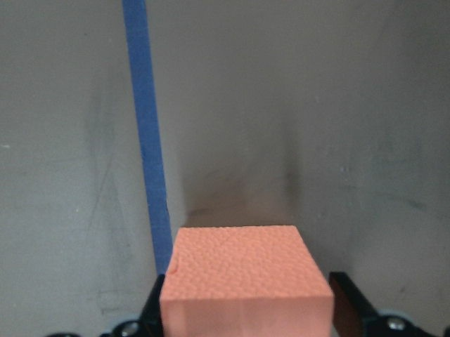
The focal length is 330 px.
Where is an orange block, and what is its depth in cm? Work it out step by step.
Position in the image: (238, 281)
Edges: (164, 281), (325, 281)
Apparent size = 325 - 164 = 161 px
Actual size: about 5.7 cm
Depth = focal length * actual size / apparent size = 330 * 5.7 / 161 = 11.7 cm
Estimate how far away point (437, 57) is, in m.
0.149
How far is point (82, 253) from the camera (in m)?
0.168
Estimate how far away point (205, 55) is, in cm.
14.8
